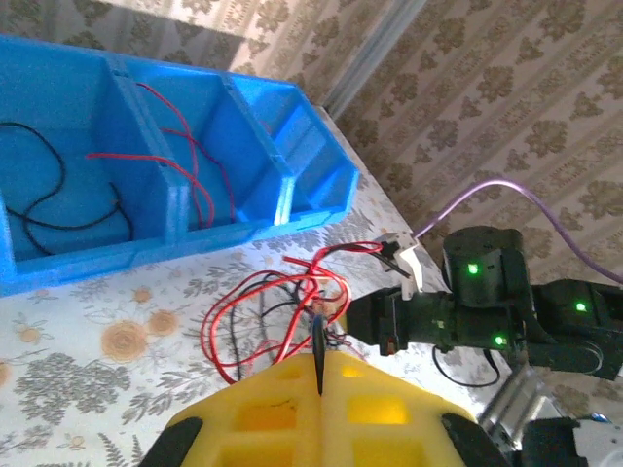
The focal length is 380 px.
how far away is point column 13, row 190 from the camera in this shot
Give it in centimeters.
About 39.5 centimeters.

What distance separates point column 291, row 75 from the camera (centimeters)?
About 81.7 centimeters.

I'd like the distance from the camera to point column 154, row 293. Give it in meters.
About 0.420 meters.

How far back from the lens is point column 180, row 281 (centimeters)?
About 44.6 centimeters.

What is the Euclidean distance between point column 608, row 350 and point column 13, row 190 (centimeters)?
About 58.9 centimeters.

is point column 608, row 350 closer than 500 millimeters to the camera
Yep.

